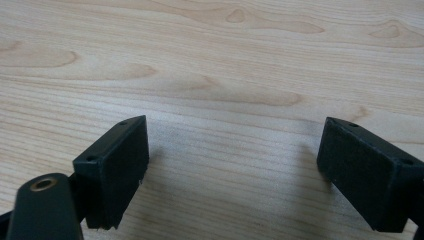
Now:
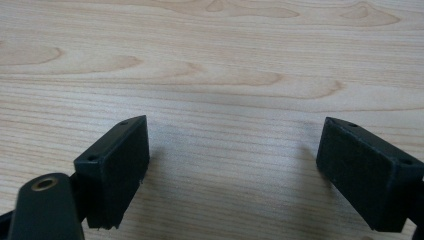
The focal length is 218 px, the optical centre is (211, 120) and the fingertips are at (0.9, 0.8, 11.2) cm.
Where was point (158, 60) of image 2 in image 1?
[174, 71]
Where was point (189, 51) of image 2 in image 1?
[206, 63]
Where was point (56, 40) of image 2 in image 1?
[73, 44]
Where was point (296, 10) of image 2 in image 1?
[321, 26]
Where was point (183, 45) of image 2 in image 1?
[200, 57]
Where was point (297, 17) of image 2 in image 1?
[322, 33]
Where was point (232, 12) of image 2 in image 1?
[253, 24]
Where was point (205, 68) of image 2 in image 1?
[222, 83]
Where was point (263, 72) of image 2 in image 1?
[283, 91]
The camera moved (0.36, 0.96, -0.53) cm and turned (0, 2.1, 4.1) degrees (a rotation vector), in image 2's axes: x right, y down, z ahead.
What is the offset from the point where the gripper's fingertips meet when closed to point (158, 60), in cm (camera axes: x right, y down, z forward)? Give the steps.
In image 1: (174, 71)
Lens distortion: small
Corrected for the turn = (174, 71) rotated by (0, -2.1, -4.1) degrees = (162, 74)
Shift in y = 74 − 60 = 14 px
Pixels from centre = 74 − 120 = -46 px
Depth = (focal length × move down − pixels from centre × move ahead) / shift = (218 × 0.96 − (-46) × (-0.53)) / 14 = (209.28 − 24.38) / 14 = 184.9 / 14 = 13.2 cm
Right of the camera = (x − centre x) × depth / focal length = (158 − 211) × 13.2 / 218 = -3.2 cm
Down from the camera = (y − centre y) × depth / focal length = (60 − 120) × 13.2 / 218 = -3.6 cm
From the fingertips = (right, down, depth) − fingertips = (-3.2, -3.6, 13.2) − (0.9, 0.8, 11.2) = (-4.1, -4.4, 2.0) cm
Between the fingers? no
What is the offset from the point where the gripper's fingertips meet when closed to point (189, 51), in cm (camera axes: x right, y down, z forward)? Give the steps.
In image 1: (206, 63)
Lens distortion: small
Corrected for the turn = (206, 63) rotated by (0, -2.1, -4.1) degrees = (194, 64)
Shift in y = 64 − 51 = 13 px
Pixels from centre = 64 − 120 = -56 px
Depth = (focal length × move down − pixels from centre × move ahead) / shift = (218 × 0.96 − (-56) × (-0.53)) / 13 = (209.28 − 29.68) / 13 = 179.6 / 13 = 13.8 cm
Right of the camera = (x − centre x) × depth / focal length = (189 − 211) × 13.8 / 218 = -1.4 cm
Down from the camera = (y − centre y) × depth / focal length = (51 − 120) × 13.8 / 218 = -4.4 cm
From the fingertips = (right, down, depth) − fingertips = (-1.4, -4.4, 13.8) − (0.9, 0.8, 11.2) = (-2.3, -5.2, 2.6) cm
Between the fingers? no
